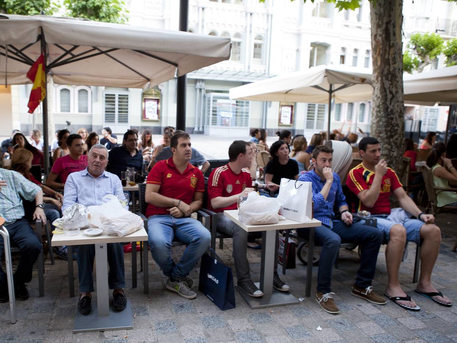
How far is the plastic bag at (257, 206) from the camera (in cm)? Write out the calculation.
Edges: (238, 208), (280, 208)
Actual span: about 33.9 cm
Span in the image = 280 - 238 = 42 px
Focal length: about 360 px
Distance from the camera = focal length * actual span / span in the image = 360 * 33.9 / 42 = 290.6 cm
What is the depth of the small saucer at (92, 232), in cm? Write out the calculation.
Edges: (83, 232), (103, 232)
Actual span: about 14.5 cm
Span in the image = 103 - 83 = 20 px
Distance from the camera = focal length * actual span / span in the image = 360 * 14.5 / 20 = 261.0 cm
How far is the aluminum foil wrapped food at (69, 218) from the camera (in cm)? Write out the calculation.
Edges: (53, 223), (88, 223)
Actual span: about 26.7 cm
Span in the image = 88 - 53 = 35 px
Distance from the camera = focal length * actual span / span in the image = 360 * 26.7 / 35 = 274.6 cm
